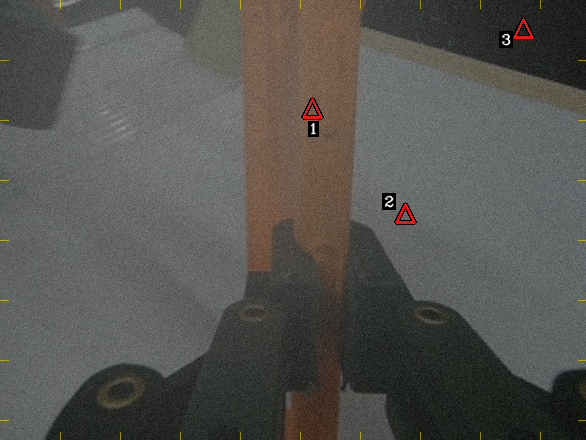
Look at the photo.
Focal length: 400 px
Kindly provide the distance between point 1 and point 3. 158.9 cm
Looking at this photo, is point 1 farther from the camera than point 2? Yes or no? no
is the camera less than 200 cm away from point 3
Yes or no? yes
